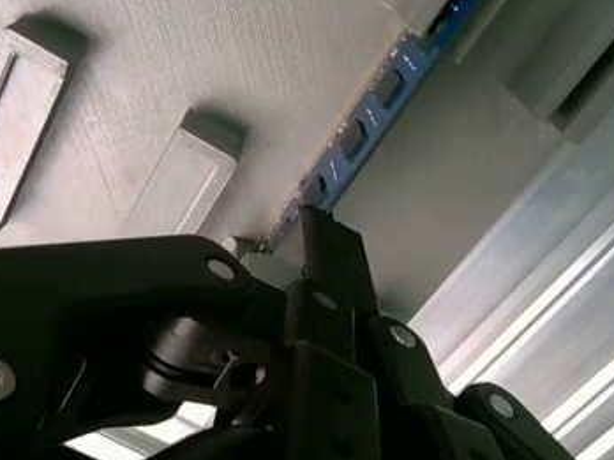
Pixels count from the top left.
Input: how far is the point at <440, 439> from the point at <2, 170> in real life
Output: approx. 13.9 cm
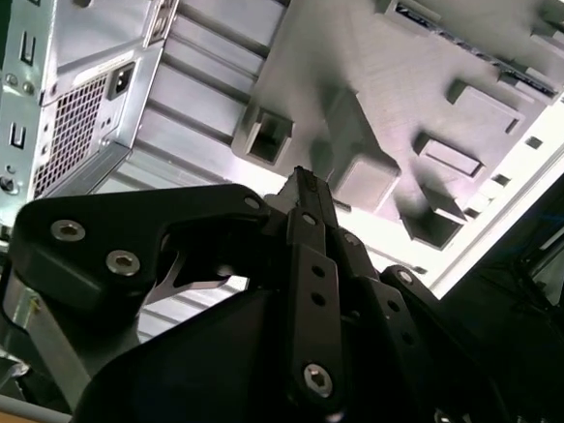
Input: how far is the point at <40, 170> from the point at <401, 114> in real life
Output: approx. 25.6 cm
